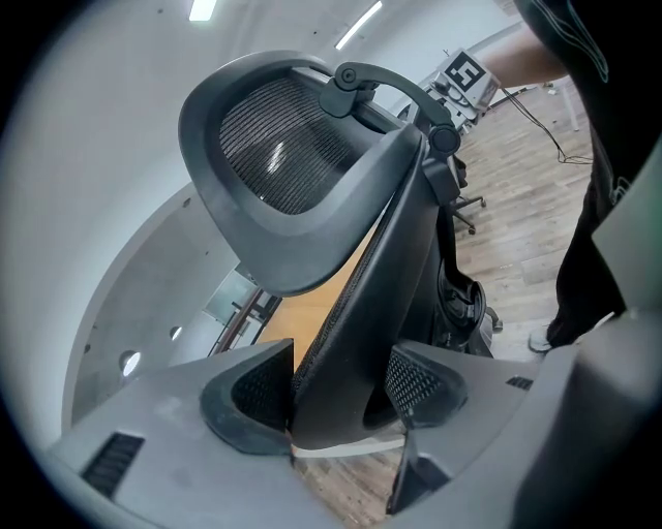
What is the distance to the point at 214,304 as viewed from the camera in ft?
18.74

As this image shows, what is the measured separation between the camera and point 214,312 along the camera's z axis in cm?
561.6

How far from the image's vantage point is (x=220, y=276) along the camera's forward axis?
5793 millimetres

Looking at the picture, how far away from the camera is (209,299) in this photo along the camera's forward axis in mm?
5630

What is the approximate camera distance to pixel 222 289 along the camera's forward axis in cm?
605.0

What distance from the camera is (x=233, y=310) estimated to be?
235.02 inches
